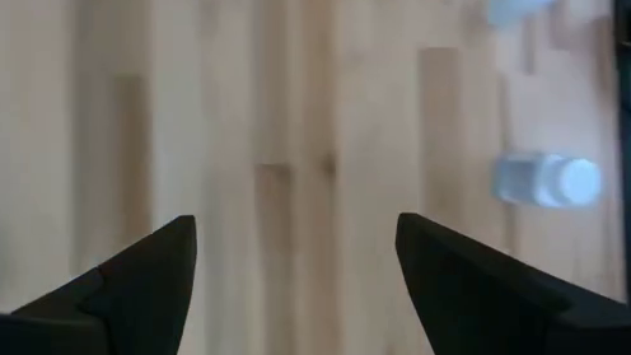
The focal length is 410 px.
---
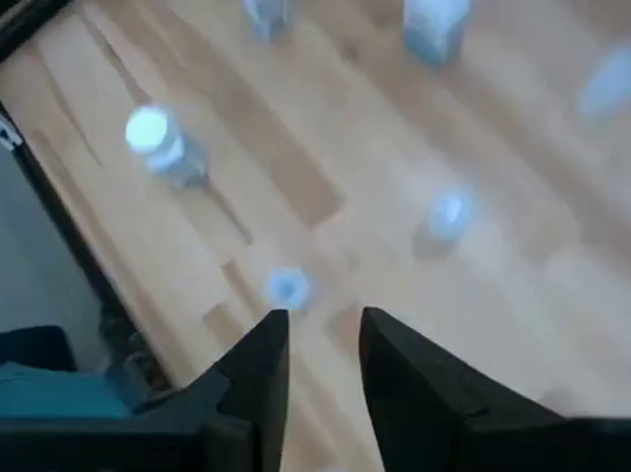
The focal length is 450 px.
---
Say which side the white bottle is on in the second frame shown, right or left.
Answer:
Left.
